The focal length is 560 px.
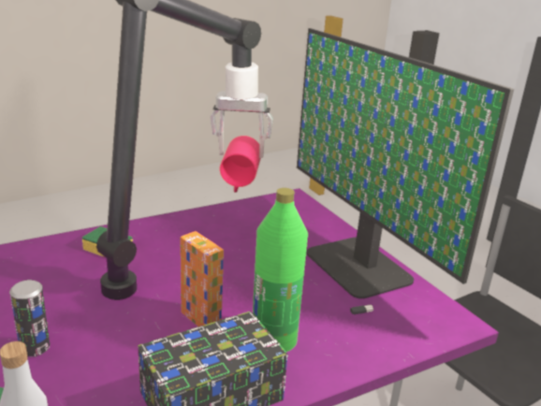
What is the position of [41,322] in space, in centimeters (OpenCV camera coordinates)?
(-40.2, 21.0, 97.6)

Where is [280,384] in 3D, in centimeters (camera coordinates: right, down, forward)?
(1.6, 29.6, 92.8)

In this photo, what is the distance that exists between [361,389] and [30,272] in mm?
748

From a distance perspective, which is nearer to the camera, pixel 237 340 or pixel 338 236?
pixel 237 340

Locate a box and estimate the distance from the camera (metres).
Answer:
(211, 375), 0.849 metres

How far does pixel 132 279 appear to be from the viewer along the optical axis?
46.15 inches

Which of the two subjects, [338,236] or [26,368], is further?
[338,236]

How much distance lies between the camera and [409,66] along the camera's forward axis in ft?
3.514

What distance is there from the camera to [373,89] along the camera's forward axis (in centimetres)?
117.1

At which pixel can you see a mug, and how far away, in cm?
[240,165], 141.0 cm

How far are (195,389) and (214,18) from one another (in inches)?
27.41

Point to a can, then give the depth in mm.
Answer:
(30, 316), 954 mm

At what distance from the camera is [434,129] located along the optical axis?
41.06 inches

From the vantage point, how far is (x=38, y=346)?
3.240 ft

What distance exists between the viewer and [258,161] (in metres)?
1.334

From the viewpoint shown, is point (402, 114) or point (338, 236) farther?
point (338, 236)

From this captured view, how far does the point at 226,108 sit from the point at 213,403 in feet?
2.149

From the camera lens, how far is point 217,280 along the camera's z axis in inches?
41.30

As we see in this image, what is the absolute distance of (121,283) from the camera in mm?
1154

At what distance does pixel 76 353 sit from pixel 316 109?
769mm
